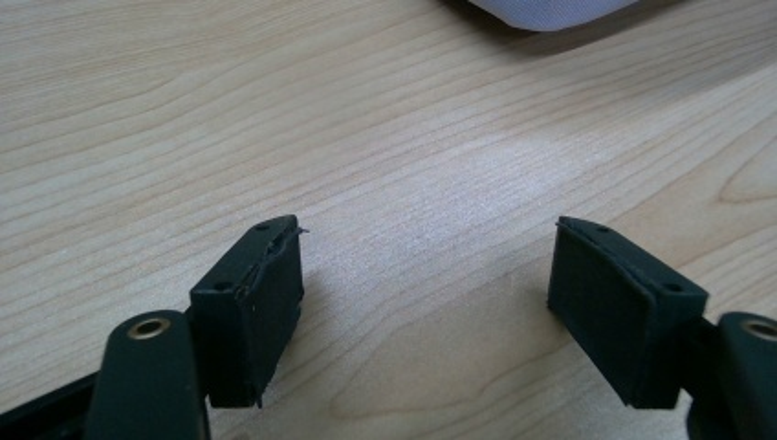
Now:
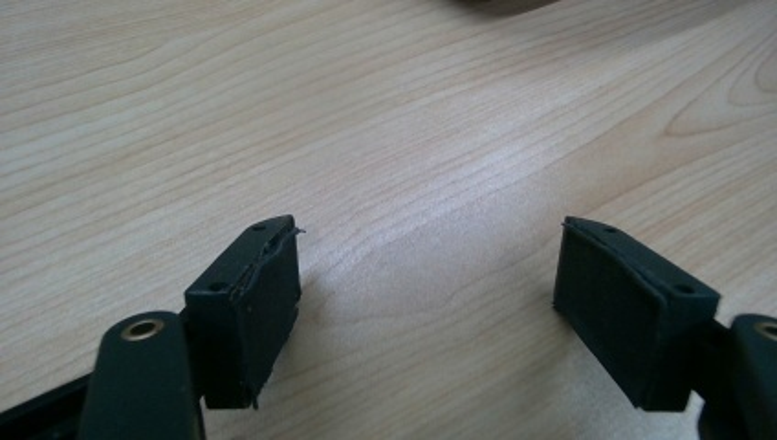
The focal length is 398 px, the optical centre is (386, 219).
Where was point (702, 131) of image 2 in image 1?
[760, 197]
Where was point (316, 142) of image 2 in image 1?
[336, 196]
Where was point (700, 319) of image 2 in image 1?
on the gripper
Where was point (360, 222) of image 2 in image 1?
[383, 294]
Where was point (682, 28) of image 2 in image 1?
[734, 75]
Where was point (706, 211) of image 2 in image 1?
[769, 295]
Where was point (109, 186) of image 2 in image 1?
[111, 239]
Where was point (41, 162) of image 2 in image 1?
[41, 208]
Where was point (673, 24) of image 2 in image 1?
[723, 71]
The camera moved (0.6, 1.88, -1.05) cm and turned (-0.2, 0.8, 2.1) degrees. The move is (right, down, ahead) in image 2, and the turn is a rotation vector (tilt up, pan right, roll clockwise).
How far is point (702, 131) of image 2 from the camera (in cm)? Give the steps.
In image 1: (760, 197)
Lens distortion: small
Corrected for the turn = (760, 197) rotated by (0.2, -0.8, -2.1) degrees = (749, 182)
Parallax in y = 182 - 131 = 51 px
Pixels from centre = 182 - 219 = -37 px
Depth = (focal length * move down - pixels from centre * move ahead) / parallax = (398 * 1.88 - (-37) * (-1.05)) / 51 = (748.24 - 38.85) / 51 = 709.39 / 51 = 13.9 cm
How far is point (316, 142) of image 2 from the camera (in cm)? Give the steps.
In image 1: (336, 196)
Lens distortion: small
Corrected for the turn = (336, 196) rotated by (0.2, -0.8, -2.1) degrees = (329, 197)
Parallax in y = 197 - 142 = 55 px
Pixels from centre = 197 - 219 = -22 px
Depth = (focal length * move down - pixels from centre * move ahead) / parallax = (398 * 1.88 - (-22) * (-1.05)) / 55 = (748.24 - 23.1) / 55 = 725.14 / 55 = 13.2 cm
